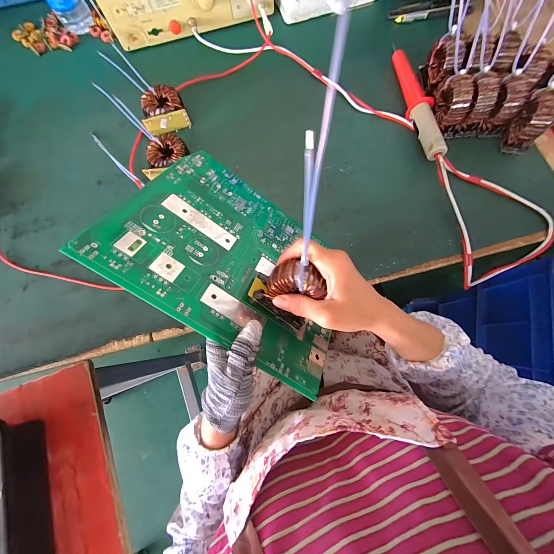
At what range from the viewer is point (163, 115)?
0.445 meters

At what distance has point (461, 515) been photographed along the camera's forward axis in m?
0.166

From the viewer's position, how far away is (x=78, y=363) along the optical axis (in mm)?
396

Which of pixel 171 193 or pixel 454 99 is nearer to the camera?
pixel 171 193

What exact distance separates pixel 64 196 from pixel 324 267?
49.6cm

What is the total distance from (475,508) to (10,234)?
68.9 centimetres

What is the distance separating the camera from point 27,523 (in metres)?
0.308

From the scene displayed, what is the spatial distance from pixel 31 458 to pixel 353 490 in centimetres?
41.6

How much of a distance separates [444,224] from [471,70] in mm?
239

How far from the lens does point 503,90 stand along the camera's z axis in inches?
15.03

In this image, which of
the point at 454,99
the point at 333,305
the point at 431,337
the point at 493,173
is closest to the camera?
the point at 333,305

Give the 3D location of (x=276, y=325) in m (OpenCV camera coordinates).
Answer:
(-0.001, 0.056, 0.293)

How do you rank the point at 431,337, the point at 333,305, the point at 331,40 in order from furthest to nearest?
the point at 331,40 → the point at 431,337 → the point at 333,305

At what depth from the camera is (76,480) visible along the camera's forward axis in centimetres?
35.8

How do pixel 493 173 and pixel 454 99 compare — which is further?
pixel 493 173

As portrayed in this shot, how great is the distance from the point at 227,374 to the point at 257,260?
0.141 meters

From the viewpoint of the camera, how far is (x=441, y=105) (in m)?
0.421

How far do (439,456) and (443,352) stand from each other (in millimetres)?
120

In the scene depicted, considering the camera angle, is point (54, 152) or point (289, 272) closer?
point (289, 272)

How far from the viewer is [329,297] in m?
0.251

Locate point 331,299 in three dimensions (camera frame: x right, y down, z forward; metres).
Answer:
(0.054, 0.022, 0.251)

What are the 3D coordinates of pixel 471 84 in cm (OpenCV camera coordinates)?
(29.6, -29.2, 38.6)

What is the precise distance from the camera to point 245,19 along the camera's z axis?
51.5 centimetres
